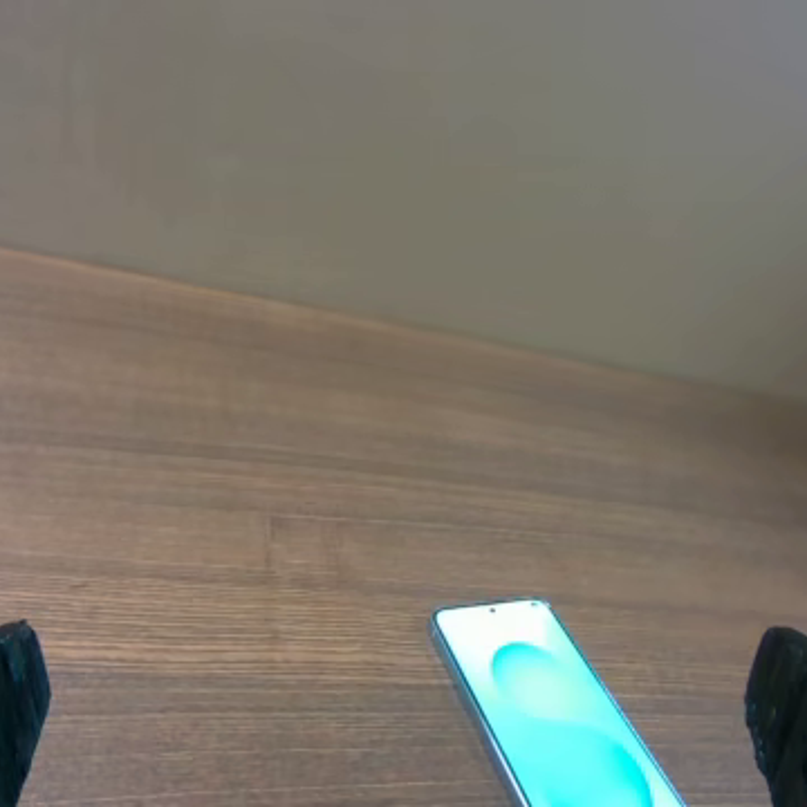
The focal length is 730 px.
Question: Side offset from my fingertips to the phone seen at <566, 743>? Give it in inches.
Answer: 2.6 right

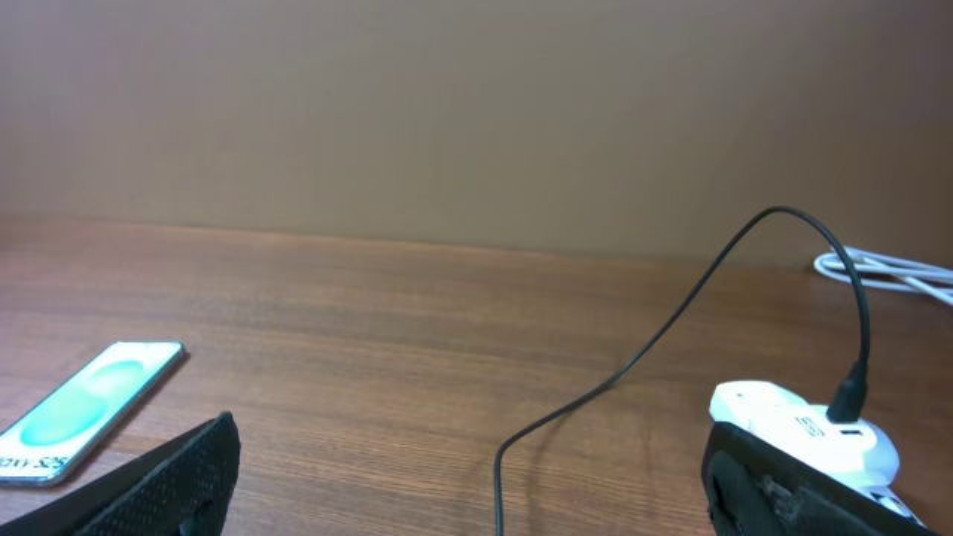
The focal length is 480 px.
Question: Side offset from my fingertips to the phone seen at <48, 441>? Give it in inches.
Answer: 11.2 left

